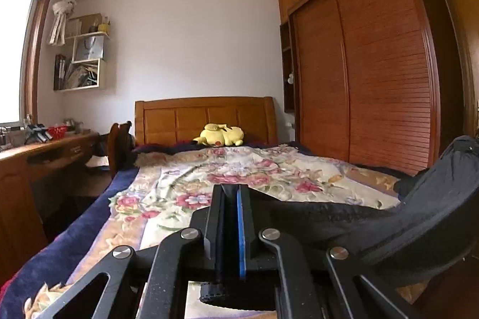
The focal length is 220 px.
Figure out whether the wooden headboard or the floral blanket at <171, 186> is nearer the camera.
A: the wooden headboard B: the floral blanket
B
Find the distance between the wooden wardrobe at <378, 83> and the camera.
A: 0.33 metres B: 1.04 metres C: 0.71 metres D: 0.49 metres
B
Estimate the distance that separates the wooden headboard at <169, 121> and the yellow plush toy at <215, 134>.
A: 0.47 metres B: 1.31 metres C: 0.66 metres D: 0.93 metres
A
